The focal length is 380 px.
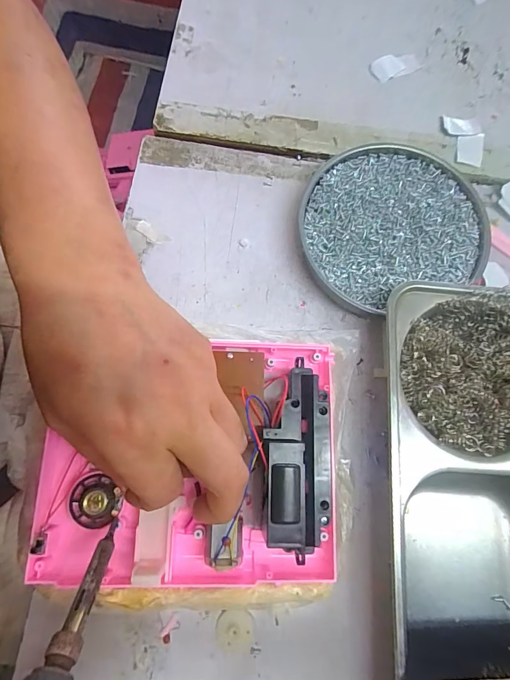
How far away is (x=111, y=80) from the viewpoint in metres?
1.149

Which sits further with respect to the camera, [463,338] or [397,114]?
[397,114]

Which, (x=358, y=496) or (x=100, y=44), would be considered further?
(x=100, y=44)

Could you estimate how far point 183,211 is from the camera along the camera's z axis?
302 mm

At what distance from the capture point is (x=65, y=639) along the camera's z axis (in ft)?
0.507

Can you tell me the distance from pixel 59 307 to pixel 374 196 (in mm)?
239

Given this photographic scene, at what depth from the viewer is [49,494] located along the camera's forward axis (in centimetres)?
21.5

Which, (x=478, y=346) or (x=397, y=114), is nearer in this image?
(x=478, y=346)

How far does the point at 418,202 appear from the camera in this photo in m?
0.289

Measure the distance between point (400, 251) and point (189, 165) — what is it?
18.0cm

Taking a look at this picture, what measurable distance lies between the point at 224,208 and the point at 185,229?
0.036 m

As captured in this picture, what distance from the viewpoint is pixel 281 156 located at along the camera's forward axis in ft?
1.036

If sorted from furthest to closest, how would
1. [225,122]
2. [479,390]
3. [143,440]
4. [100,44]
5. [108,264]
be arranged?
[100,44] > [225,122] > [479,390] > [108,264] > [143,440]

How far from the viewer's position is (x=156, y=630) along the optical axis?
0.763ft

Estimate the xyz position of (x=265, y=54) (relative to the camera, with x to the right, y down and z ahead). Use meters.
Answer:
(0.009, -0.240, 0.323)

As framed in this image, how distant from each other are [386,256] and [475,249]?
0.063 metres

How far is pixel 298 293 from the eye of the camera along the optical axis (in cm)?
28.9

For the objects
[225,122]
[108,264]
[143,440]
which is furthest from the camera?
[225,122]

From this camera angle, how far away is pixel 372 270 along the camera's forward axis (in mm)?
281

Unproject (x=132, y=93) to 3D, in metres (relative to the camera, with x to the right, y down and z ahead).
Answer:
(-0.373, -0.752, 1.171)

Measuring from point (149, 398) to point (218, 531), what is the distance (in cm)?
9.4

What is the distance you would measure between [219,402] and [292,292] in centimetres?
13.1

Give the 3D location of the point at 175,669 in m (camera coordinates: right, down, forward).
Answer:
(-0.048, 0.197, 0.229)
